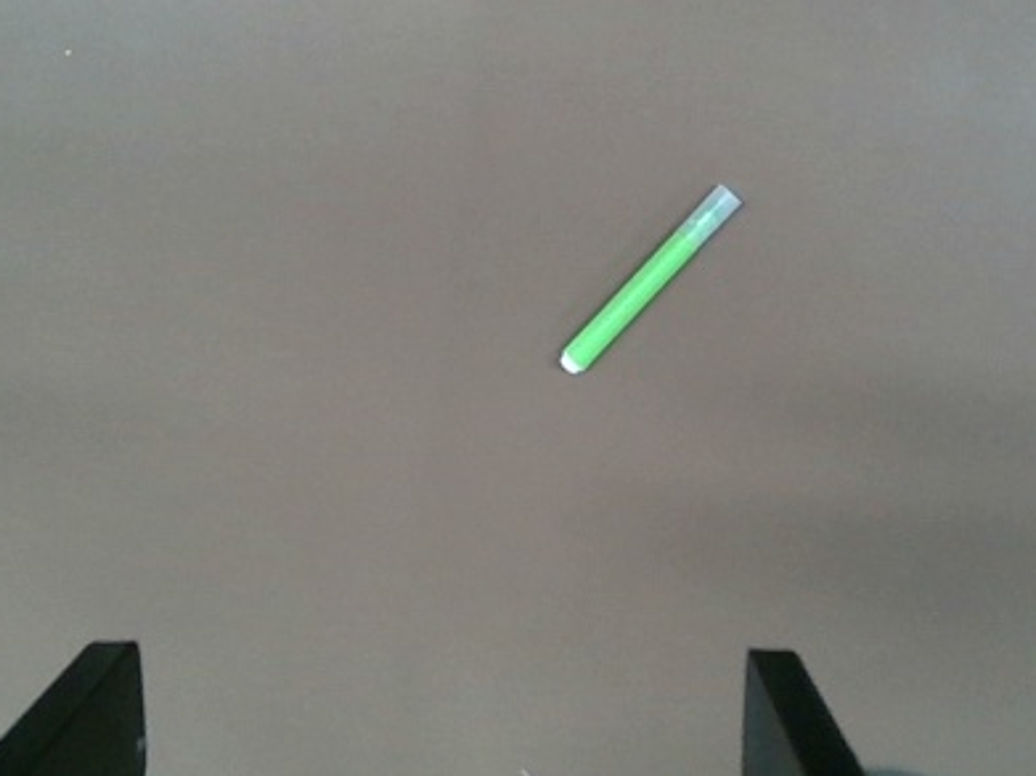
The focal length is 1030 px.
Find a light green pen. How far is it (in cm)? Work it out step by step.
Position in the image: (647, 282)
Opposite edges: (564, 371), (730, 192)
Apparent size = sqrt((730 - 564)**2 + (371 - 192)**2) = 244 px
Physical size ~ 13.4 cm
Distance = focal length * physical size / apparent size = 1030 * 13.4 / 244 = 56.6 cm
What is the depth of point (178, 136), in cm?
56.5
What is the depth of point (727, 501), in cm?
59.6
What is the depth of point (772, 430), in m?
0.587
